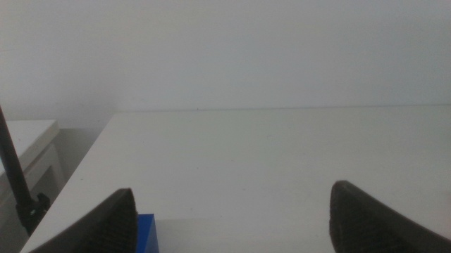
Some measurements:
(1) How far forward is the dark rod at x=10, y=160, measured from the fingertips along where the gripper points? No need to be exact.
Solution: Something like 276 millimeters.
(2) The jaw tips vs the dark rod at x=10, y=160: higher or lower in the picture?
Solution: The jaw tips are lower in the picture.
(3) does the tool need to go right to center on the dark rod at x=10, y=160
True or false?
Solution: false
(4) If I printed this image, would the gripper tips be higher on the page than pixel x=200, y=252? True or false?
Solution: True.
